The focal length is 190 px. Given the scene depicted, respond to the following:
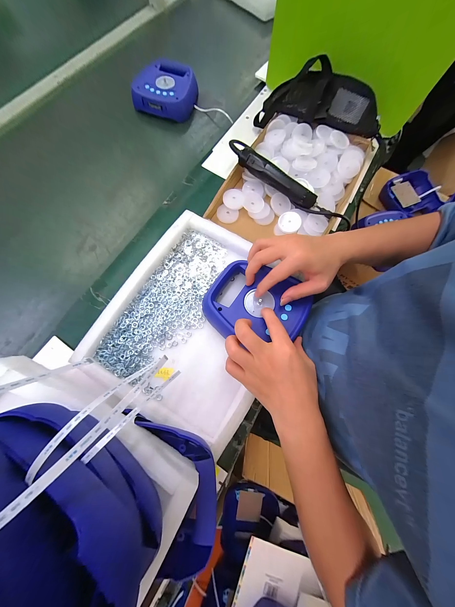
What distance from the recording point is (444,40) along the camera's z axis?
1.145ft

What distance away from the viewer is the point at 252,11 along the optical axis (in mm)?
673

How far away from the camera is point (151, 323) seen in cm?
35.7

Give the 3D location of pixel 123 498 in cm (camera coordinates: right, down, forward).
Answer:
(-8.6, 16.2, 16.0)

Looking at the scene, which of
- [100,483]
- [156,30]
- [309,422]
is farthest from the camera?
[156,30]

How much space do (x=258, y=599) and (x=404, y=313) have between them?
0.701 meters

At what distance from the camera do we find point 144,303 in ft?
1.197

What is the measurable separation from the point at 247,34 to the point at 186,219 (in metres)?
0.879

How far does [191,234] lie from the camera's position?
1.346 ft

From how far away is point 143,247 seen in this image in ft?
1.398

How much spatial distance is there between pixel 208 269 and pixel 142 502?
0.338m

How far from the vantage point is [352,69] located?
1.305ft

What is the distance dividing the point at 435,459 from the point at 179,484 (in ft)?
0.793

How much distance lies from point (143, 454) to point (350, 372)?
0.268 metres

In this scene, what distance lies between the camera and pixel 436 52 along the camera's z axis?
364 mm

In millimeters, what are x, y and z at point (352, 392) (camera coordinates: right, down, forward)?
(145, 103, 222)

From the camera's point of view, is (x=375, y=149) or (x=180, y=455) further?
(x=375, y=149)

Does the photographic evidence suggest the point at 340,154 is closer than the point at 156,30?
Yes

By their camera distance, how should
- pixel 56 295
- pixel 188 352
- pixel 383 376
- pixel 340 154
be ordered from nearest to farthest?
pixel 383 376
pixel 188 352
pixel 56 295
pixel 340 154

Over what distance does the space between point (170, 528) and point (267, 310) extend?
284mm

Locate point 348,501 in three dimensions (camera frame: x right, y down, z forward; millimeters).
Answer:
(134, 221, 214)

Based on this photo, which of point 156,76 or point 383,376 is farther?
point 156,76

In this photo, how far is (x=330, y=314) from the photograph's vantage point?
318 mm
